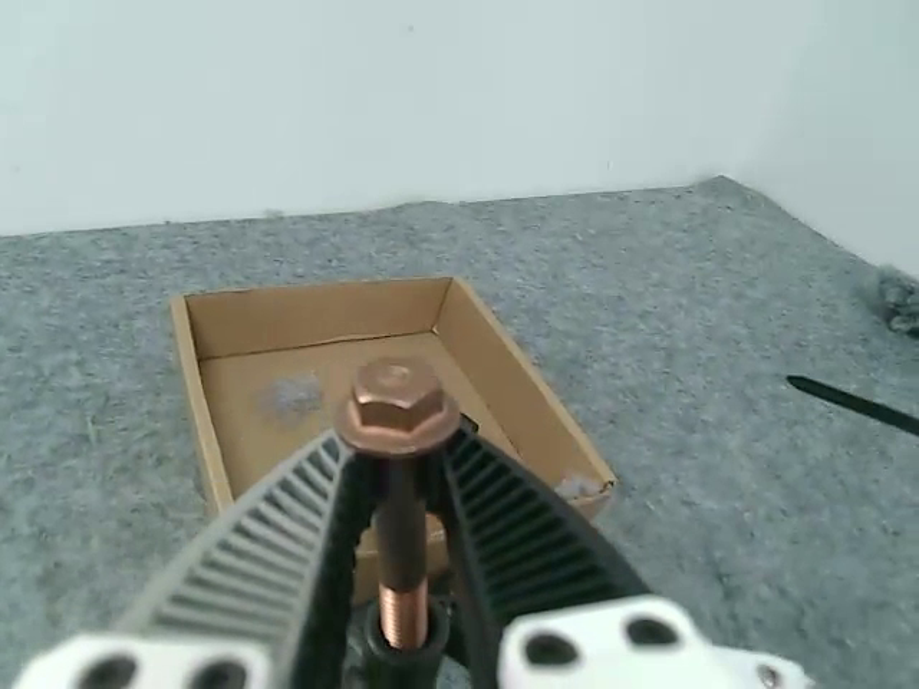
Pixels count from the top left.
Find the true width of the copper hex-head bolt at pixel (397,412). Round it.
2 centimeters
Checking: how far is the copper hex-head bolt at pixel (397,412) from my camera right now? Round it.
11 centimeters
